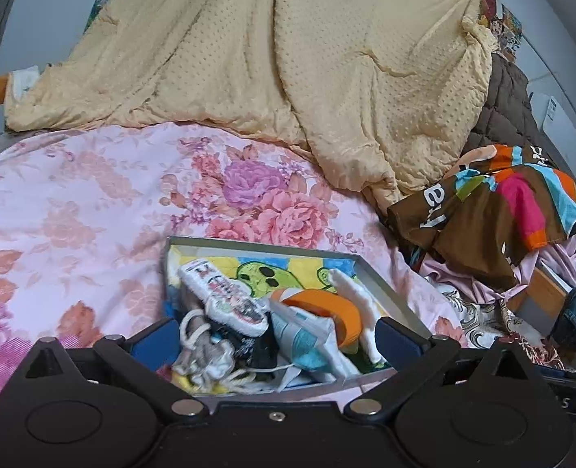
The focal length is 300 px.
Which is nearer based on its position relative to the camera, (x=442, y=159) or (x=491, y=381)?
(x=491, y=381)

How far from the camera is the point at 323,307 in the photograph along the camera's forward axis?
0.307 meters

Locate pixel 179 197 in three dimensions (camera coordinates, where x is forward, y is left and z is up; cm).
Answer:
(48.0, 17.8, 6.2)

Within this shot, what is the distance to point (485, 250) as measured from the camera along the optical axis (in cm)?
51.0

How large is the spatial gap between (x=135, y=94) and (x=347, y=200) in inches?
21.41

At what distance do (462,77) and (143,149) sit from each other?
31.66 inches

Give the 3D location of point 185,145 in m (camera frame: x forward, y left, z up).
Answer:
(0.555, 0.198, 0.175)

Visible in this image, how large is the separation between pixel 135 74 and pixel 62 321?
0.661 m

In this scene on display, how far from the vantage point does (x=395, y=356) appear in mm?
114

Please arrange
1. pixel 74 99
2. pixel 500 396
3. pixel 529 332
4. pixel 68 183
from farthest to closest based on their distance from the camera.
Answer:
1. pixel 74 99
2. pixel 529 332
3. pixel 68 183
4. pixel 500 396

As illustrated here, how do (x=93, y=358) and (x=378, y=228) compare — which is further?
(x=378, y=228)

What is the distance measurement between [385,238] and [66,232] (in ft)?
2.020

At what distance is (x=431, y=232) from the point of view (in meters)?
0.624

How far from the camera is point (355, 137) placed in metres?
0.750

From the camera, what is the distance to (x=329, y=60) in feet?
2.650

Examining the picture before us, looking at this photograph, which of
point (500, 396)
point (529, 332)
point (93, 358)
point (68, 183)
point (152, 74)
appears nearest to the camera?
point (500, 396)

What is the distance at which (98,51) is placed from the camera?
0.621m

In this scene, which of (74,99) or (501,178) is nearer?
(74,99)

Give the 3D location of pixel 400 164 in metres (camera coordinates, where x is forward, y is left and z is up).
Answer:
(0.718, -0.282, 0.176)

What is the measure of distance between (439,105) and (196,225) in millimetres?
669

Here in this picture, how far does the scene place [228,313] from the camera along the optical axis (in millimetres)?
257

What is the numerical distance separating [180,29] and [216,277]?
0.731 metres

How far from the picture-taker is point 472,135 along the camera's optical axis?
68.6 centimetres
